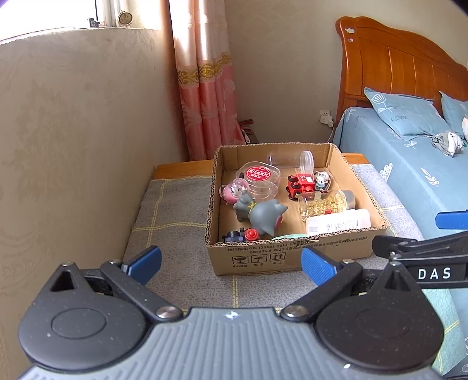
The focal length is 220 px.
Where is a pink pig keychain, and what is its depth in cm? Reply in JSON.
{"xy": [231, 191], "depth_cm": 35.5}
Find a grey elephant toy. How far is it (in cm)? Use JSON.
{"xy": [263, 215], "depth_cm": 31.3}
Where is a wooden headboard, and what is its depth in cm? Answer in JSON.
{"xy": [387, 60], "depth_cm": 93.0}
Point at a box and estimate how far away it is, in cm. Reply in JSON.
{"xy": [260, 256], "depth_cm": 26.5}
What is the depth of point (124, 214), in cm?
36.0
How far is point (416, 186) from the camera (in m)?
0.612
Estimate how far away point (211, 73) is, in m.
0.623
